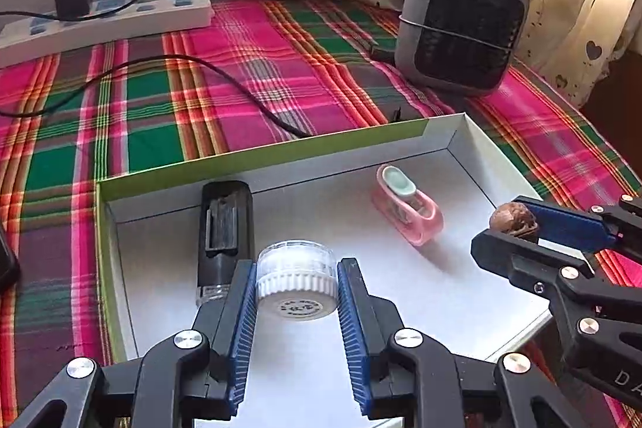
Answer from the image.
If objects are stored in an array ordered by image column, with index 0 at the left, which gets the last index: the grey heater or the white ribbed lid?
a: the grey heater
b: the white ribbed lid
a
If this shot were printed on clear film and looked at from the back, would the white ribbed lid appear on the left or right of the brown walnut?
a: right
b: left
a
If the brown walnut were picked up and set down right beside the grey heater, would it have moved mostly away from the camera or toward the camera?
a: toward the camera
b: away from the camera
b
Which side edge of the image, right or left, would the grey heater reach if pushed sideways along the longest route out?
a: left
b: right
a
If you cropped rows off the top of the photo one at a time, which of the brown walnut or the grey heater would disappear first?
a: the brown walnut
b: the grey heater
b
